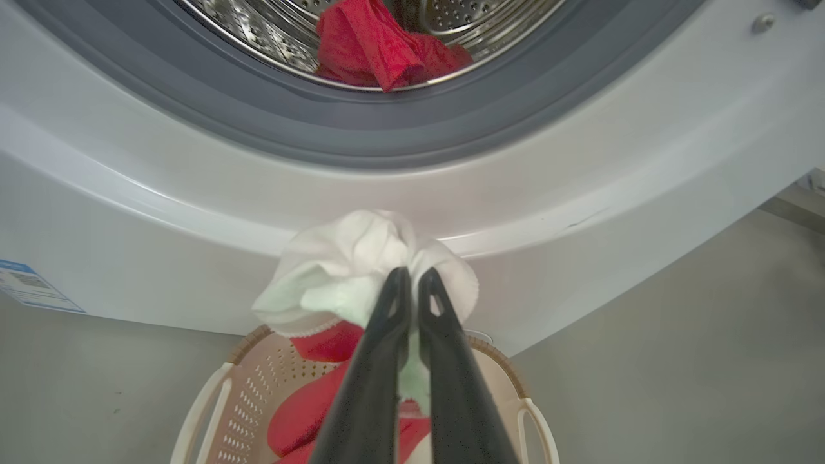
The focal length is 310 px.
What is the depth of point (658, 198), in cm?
20.4
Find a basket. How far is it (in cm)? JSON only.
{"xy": [265, 371], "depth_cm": 34.7}
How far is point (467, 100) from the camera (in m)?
0.199
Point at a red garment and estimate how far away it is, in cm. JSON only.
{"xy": [374, 55], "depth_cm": 21.0}
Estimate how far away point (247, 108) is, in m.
0.204
